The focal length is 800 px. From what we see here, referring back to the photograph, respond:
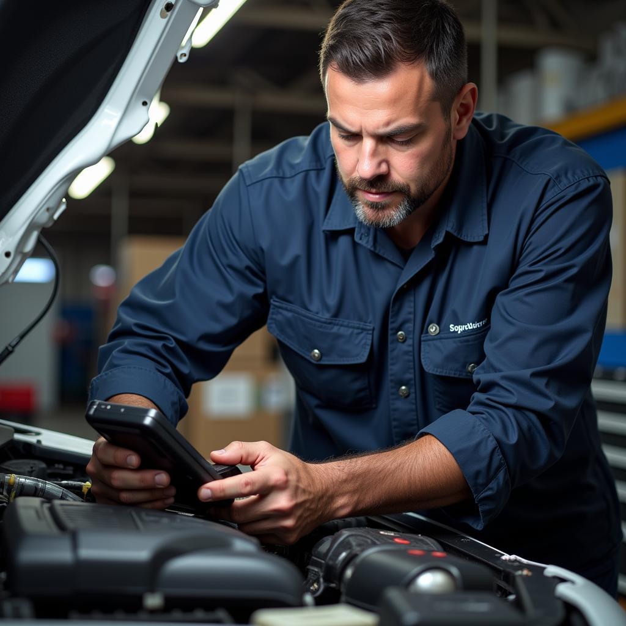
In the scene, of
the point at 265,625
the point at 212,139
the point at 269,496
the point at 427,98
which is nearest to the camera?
the point at 265,625

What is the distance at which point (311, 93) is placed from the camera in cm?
652

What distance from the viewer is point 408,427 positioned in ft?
4.40

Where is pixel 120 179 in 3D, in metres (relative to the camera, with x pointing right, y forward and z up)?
(-2.51, 10.42, 1.74)

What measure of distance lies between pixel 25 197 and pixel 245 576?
663 millimetres

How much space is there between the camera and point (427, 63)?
120 cm

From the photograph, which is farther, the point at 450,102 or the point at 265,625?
the point at 450,102

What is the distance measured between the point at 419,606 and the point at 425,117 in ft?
2.55

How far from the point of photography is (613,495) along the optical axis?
4.84ft

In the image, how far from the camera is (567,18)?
15.8ft

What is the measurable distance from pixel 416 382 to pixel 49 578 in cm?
77

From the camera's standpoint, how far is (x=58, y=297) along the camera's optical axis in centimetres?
1319

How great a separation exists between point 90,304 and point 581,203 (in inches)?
569

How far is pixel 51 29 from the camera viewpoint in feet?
3.53

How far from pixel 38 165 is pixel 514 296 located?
712 millimetres

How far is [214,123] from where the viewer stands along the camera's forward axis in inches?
322

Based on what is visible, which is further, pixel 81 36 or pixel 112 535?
pixel 81 36

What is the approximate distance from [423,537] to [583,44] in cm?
447

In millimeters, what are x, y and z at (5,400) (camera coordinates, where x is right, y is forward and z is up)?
(-3478, 9055, -993)

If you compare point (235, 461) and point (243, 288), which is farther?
point (243, 288)

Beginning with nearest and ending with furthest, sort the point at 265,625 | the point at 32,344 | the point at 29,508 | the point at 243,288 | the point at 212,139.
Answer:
the point at 265,625 < the point at 29,508 < the point at 243,288 < the point at 212,139 < the point at 32,344

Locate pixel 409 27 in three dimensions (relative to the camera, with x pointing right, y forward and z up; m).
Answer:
(0.15, 1.21, 0.43)

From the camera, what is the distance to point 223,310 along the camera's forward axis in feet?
4.60
